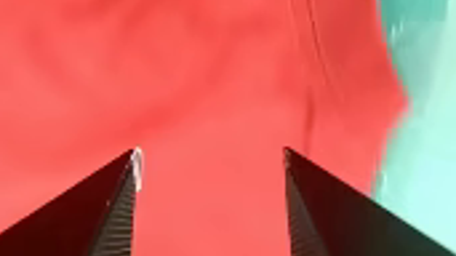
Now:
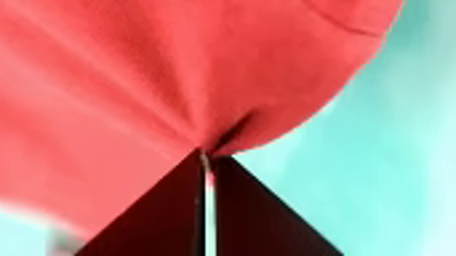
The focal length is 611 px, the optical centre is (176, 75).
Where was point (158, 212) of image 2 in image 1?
on the gripper
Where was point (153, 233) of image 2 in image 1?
on the gripper
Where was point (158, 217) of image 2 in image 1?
on the gripper
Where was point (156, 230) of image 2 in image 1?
on the gripper
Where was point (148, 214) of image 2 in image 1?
on the gripper
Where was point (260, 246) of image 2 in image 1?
on the gripper
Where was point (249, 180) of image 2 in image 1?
on the gripper
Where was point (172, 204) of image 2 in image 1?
on the gripper
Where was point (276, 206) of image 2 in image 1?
on the gripper
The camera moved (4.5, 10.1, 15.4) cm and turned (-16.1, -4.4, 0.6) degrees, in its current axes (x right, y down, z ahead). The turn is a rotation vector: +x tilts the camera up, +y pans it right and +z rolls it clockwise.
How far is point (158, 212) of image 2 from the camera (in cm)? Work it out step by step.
In image 1: it moves with the camera, so can't triangulate
Depth ≈ 12.4 cm
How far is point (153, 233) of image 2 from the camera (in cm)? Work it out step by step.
In image 1: it moves with the camera, so can't triangulate
Depth ≈ 11.4 cm
